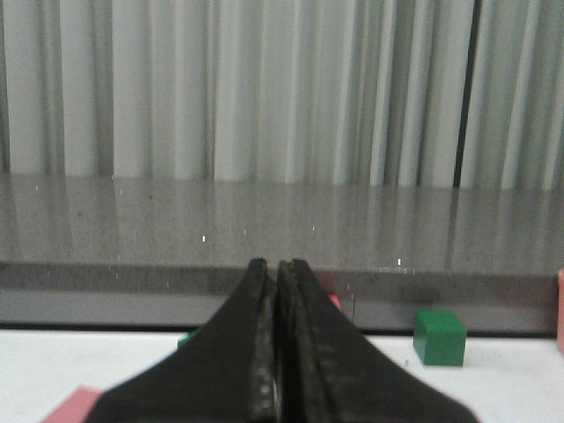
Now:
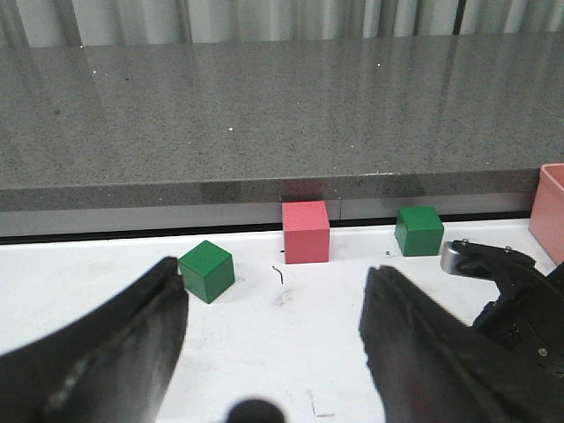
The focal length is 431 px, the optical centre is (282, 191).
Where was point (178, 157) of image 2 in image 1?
[190, 248]
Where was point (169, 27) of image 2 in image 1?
[195, 167]
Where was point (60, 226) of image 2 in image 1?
[55, 311]
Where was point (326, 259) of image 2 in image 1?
hidden
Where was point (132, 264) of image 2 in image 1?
[123, 353]
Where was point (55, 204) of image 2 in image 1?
[57, 282]
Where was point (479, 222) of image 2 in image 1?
[504, 338]
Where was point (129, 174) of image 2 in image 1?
[139, 256]
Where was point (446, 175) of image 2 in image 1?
[462, 277]
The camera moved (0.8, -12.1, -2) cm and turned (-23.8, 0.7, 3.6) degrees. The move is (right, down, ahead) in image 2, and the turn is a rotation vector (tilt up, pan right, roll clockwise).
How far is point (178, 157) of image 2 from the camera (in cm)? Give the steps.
In image 1: (190, 248)
Lens distortion: small
Corrected for the turn = (190, 248) rotated by (23.8, -0.7, -3.6) degrees = (180, 71)
Shift in y = 71 - 157 = -86 px
Pixels from centre = 71 - 191 = -120 px
Depth = (focal length * move down - pixels from centre * move ahead) / shift = (431 * (-12.1) - (-120) * (-2)) / (-86) = (-5215.1 - 240) / (-86) = -5455.1 / (-86) = 63.4 cm
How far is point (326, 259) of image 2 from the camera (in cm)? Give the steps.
In image 1: hidden, so can't triangulate
Estimated depth: about 58.1 cm
